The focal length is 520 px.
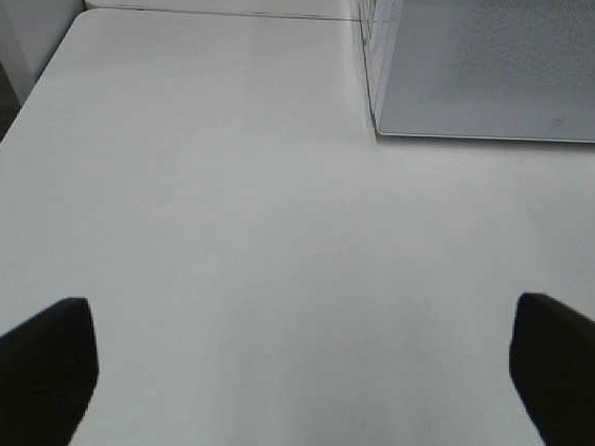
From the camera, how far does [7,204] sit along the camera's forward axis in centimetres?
46.4

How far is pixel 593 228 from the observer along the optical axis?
17.95 inches

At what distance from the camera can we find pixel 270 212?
1.520 ft

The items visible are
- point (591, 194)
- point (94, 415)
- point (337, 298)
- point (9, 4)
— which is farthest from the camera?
point (9, 4)

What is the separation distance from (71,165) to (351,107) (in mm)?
290

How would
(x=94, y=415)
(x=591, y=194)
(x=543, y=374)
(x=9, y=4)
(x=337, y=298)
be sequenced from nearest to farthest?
(x=543, y=374)
(x=94, y=415)
(x=337, y=298)
(x=591, y=194)
(x=9, y=4)

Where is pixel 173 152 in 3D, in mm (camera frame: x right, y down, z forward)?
(-122, -70, 511)

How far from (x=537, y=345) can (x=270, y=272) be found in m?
0.320

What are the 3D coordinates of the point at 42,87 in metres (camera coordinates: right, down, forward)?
(-0.282, -0.150, 0.576)

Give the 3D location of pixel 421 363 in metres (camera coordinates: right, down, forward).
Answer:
(0.088, 0.100, 0.375)

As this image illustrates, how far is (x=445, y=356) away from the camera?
1.243 ft

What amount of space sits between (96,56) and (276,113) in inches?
9.47

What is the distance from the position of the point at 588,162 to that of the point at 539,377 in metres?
0.472

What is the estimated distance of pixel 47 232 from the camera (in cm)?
44.3

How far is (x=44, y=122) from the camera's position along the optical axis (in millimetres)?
537

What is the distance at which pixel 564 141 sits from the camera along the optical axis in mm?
513

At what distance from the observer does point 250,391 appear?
1.177 feet

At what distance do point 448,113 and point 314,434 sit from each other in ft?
1.021

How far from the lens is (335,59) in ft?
2.046

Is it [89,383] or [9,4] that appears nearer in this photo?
[89,383]

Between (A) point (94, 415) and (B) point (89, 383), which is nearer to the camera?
(B) point (89, 383)

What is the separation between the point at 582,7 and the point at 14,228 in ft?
1.645
